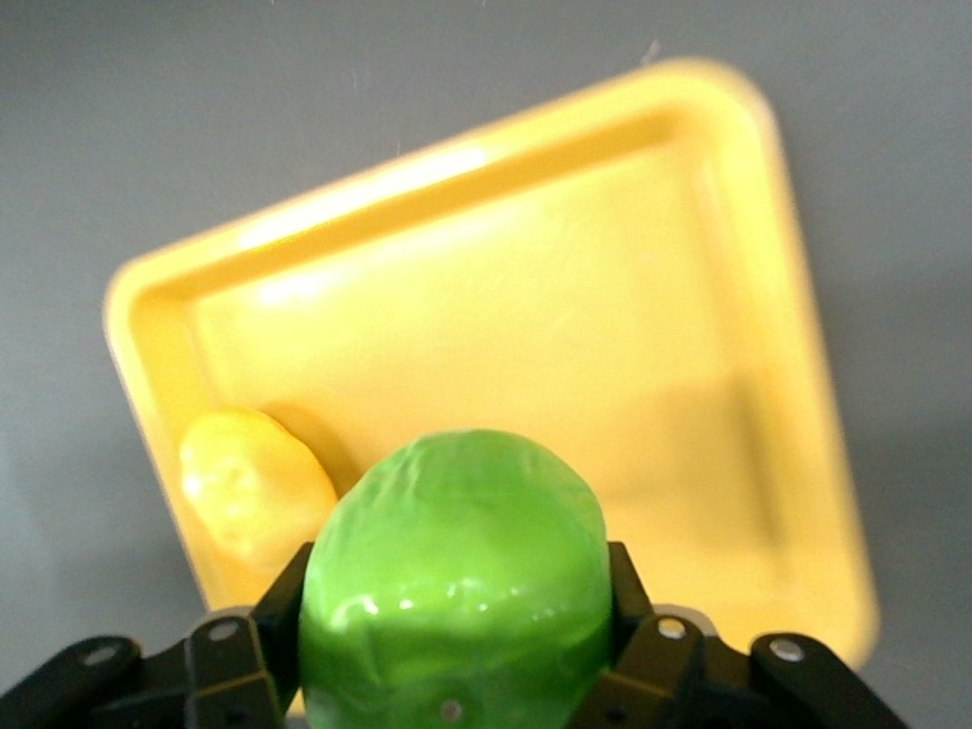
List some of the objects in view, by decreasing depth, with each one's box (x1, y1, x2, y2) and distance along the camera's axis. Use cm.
yellow lemon: [179, 407, 337, 571], 28.5 cm
yellow tray: [106, 61, 876, 664], 26.2 cm

